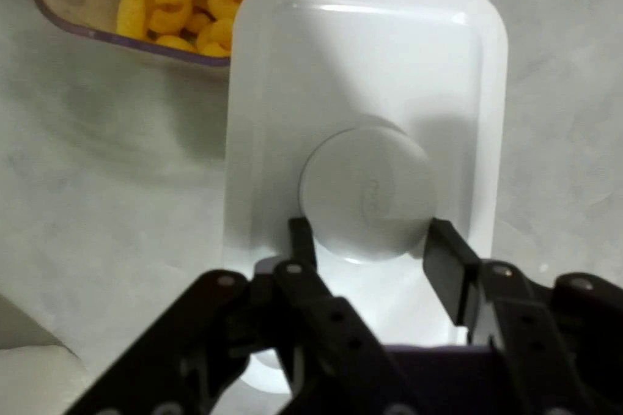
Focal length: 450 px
width of the raised round button at (367, 183) in scene - 5.3cm.
farther from lens, the raised round button at (367, 183) or the mottled grey table at (590, 134) - The mottled grey table.
the white lid at (384, 60) camera range - 17.8cm.
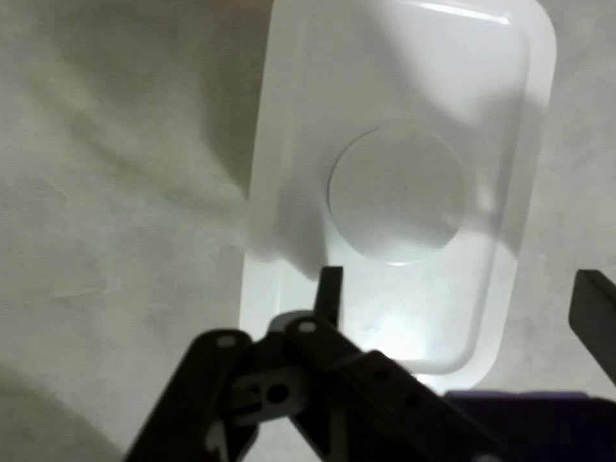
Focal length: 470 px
width of the round white button at (397, 194) in scene - 5.3cm.
the round white button at (397, 194) camera range - 17.8cm.
